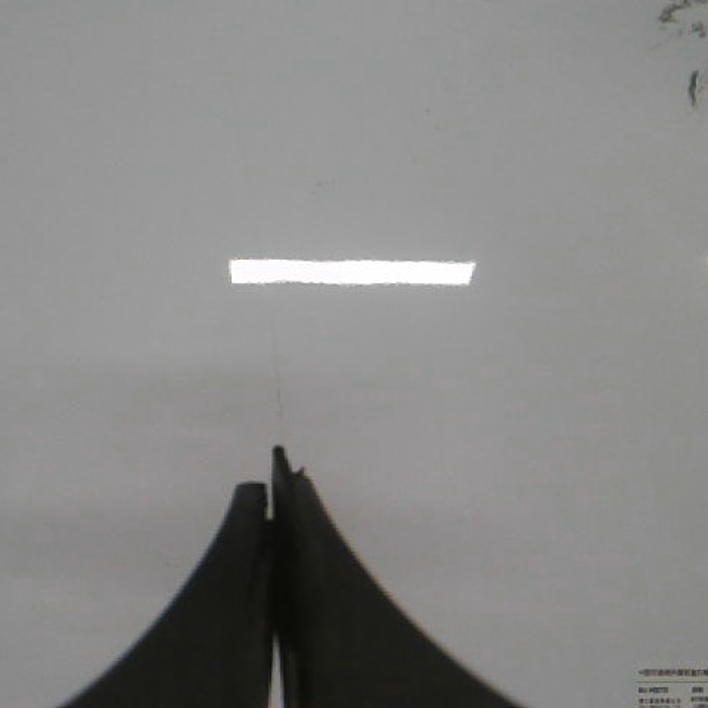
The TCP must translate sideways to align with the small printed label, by 16 cm to the right.
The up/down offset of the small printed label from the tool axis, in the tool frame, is 16 cm down.
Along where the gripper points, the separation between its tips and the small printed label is 12 cm.
